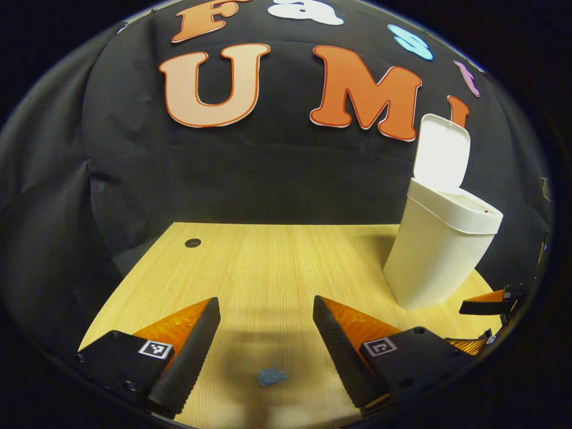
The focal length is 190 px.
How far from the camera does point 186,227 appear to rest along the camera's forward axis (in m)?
0.535

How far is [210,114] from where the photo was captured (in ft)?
1.161

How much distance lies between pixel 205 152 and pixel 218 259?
30.1 cm

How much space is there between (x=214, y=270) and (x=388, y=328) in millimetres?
391

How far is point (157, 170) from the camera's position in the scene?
40.8 cm

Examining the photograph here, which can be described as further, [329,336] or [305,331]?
[305,331]

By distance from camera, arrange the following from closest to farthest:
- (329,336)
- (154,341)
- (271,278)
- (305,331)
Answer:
1. (154,341)
2. (329,336)
3. (305,331)
4. (271,278)

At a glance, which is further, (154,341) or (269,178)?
(269,178)

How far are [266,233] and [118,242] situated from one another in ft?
1.642

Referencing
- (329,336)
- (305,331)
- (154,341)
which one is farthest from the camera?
(305,331)

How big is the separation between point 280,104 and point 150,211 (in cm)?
49.2

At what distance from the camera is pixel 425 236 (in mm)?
286

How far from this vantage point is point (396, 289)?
34.9 cm

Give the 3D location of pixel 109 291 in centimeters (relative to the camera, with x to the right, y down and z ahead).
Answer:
(-60.1, 30.4, 39.2)

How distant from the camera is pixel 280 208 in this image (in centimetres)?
53.1

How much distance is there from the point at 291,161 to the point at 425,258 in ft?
1.270

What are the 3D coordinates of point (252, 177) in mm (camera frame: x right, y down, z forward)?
(-82, -108, 468)

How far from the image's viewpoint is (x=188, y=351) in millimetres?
64

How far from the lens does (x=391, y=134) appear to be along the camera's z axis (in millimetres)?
421

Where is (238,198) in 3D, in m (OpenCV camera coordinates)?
(-0.127, -0.049, 0.499)

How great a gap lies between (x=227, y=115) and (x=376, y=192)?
467 millimetres

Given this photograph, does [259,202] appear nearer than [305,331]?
No

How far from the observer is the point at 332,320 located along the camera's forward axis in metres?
0.104
